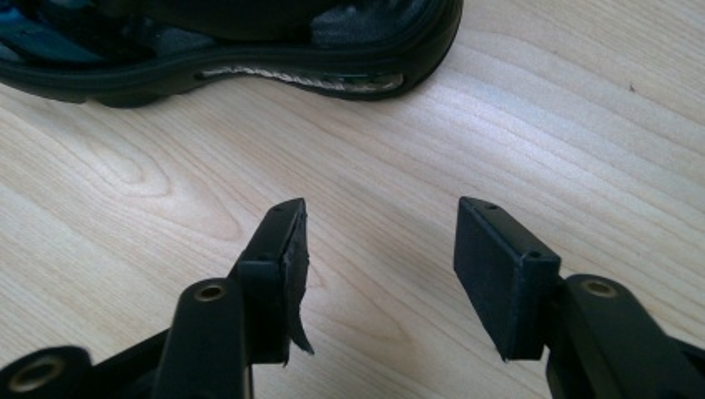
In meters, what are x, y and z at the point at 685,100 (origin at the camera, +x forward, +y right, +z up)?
(0.141, 0.131, 0.039)

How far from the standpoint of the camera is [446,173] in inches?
5.74

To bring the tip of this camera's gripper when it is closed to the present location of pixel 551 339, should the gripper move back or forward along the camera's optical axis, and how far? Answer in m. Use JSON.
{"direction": "back", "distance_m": 0.042}

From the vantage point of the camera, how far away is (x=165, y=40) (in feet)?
0.434

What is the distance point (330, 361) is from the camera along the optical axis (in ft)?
0.468

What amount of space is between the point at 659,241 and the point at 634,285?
0.019 meters

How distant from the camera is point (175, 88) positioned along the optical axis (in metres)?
0.146

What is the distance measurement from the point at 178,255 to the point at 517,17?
0.173 m

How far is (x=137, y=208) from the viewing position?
0.505 feet

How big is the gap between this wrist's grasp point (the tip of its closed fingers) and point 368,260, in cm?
3.7

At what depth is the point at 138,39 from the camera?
0.131 m

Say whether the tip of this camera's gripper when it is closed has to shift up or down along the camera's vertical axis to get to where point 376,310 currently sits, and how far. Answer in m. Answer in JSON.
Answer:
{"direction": "down", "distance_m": 0.037}

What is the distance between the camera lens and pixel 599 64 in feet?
0.476

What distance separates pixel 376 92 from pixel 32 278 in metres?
0.166

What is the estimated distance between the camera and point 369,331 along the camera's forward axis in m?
0.143

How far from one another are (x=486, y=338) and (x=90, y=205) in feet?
0.570

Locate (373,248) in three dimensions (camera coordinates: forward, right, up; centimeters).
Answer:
(14.5, 0.9, -2.0)

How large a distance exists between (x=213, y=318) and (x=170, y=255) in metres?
0.105

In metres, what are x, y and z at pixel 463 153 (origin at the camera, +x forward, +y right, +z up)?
(0.146, 0.045, 0.018)

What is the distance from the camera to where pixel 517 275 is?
0.070 m

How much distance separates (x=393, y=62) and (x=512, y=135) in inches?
2.30

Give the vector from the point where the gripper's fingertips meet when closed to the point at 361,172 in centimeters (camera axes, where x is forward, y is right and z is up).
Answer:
(3.6, -0.5, 1.8)
